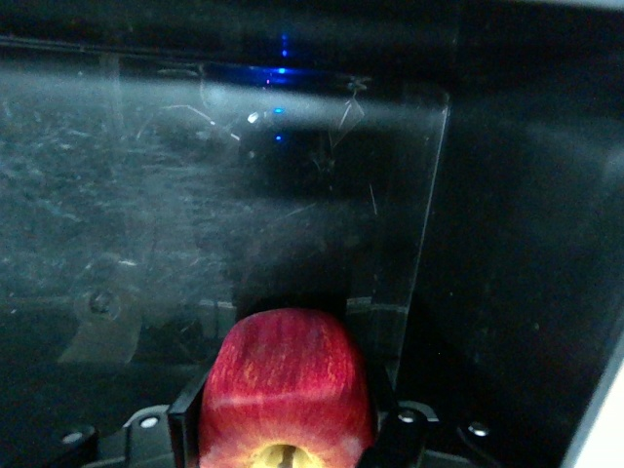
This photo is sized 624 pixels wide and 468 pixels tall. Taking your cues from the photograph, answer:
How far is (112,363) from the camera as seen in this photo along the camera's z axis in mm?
184

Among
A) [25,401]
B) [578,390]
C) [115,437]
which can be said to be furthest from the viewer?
[25,401]

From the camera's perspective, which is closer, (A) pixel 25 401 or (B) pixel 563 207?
(B) pixel 563 207

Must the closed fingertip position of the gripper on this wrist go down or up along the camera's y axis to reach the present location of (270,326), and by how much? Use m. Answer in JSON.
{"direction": "up", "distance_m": 0.029}

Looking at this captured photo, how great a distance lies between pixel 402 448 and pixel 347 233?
89 millimetres

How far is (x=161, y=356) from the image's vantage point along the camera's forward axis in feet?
0.602

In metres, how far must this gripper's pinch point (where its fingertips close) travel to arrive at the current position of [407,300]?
0.065

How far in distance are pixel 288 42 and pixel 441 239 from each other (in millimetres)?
93

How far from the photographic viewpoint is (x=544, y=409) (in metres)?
0.095

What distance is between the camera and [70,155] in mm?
146

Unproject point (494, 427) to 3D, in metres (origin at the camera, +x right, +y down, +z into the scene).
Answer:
(0.050, 0.053, 0.104)

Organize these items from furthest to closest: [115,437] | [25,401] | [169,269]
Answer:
1. [25,401]
2. [169,269]
3. [115,437]

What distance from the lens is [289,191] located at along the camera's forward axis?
0.156m

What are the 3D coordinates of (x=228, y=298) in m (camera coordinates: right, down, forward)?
(-0.040, 0.028, 0.173)

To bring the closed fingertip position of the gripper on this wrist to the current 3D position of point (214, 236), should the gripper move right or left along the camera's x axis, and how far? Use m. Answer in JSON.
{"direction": "left", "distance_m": 0.033}

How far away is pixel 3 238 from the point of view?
0.157 metres

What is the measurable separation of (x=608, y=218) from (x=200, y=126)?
5.13 inches

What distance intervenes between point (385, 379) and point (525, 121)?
99 millimetres

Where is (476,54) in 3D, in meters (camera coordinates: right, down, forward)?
(0.045, -0.052, 0.105)

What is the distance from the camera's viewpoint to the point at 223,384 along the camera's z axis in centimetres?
11.8

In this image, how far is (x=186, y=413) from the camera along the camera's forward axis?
0.119 metres

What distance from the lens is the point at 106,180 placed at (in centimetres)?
15.0

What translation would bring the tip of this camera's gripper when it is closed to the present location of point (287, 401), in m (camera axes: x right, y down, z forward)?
(0.002, -0.014, -0.053)

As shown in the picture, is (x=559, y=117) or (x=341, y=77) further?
(x=341, y=77)

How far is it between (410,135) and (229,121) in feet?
0.234

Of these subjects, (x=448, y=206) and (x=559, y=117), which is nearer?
(x=559, y=117)

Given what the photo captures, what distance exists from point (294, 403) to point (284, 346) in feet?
0.075
